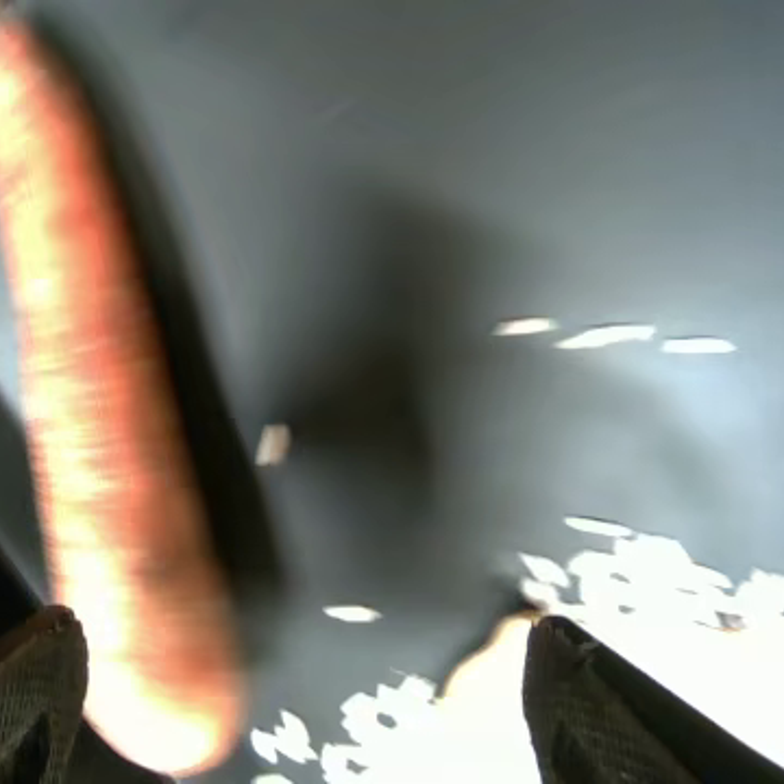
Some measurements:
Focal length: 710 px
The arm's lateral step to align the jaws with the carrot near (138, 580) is 2.9 centimetres left.
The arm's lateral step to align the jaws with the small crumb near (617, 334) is 5.2 centimetres right.
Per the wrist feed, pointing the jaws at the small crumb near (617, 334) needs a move up.
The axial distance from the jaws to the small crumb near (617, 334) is 3.8 centimetres.
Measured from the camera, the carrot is 12.4 centimetres away.
